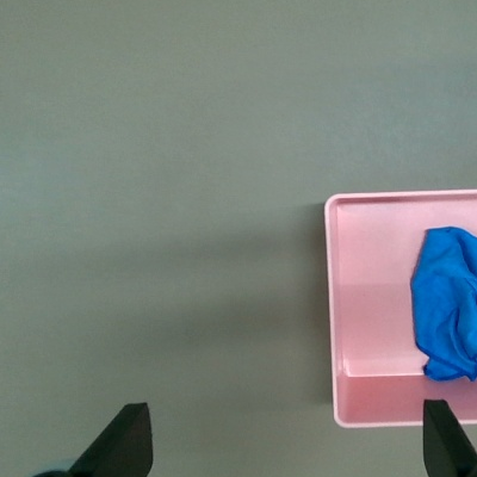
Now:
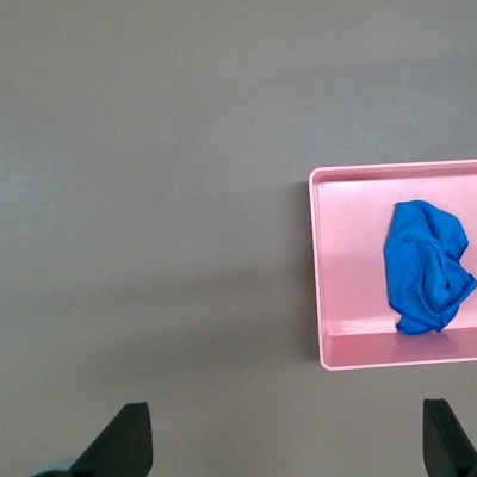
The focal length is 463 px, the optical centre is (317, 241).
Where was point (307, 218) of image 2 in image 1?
[323, 244]
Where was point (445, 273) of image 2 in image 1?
out of view
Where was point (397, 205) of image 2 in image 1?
[428, 232]
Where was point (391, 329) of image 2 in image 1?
[417, 372]
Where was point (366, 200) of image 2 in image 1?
[392, 226]
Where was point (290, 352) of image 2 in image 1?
[301, 392]
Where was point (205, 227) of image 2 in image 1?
[209, 251]
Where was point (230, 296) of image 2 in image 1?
[236, 328]
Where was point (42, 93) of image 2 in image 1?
[29, 99]
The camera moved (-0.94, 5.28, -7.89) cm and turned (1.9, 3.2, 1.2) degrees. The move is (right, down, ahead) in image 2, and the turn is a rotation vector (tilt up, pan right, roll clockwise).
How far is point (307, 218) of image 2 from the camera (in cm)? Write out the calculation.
In image 1: (323, 244)
Lens distortion: small
Corrected for the turn = (323, 244) rotated by (-1.9, -3.2, -1.2) degrees = (297, 260)
Disparity in y = 260 - 218 = 42 px
Pixels from centre = 260 - 241 = 19 px
Depth = (focal length * move down - pixels from centre * move ahead) / disparity = (463 * 5.28 - 19 * (-7.89)) / 42 = (2444.64 - (-149.91)) / 42 = 2594.55 / 42 = 61.8 cm
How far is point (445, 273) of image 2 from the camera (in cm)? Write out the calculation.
In image 1: out of view, so can't triangulate
Depth by eye ≈ 59.2 cm
